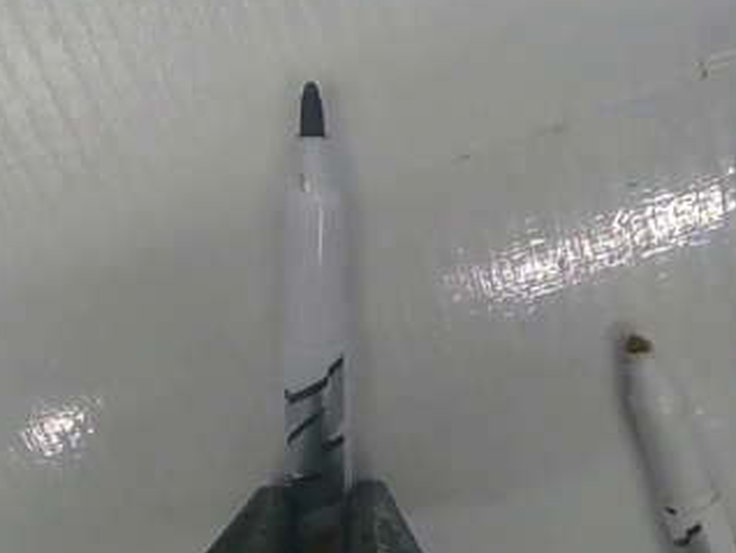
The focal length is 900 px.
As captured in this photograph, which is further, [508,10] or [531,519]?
[531,519]

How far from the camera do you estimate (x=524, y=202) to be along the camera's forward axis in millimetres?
131

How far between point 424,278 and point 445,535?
1.83 inches

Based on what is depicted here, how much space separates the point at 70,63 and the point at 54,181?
16 mm

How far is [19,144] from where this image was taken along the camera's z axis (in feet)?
0.410

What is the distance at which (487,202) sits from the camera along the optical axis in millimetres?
131

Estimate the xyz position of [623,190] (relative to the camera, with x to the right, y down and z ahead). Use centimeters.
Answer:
(3.7, -1.2, 13.1)

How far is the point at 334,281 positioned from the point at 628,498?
0.212 feet

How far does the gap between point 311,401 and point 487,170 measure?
42mm

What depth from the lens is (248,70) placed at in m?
0.123

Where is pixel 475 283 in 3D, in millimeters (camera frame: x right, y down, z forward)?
(16, 1, 135)

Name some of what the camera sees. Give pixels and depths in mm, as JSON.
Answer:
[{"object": "blue-ended pen", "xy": [313, 318], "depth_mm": 129}]

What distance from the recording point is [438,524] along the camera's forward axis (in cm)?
14.9

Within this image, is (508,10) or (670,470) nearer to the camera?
(508,10)

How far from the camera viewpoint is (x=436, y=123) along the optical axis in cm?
12.7

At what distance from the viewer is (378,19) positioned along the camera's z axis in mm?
122

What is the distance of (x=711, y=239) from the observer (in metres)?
0.134
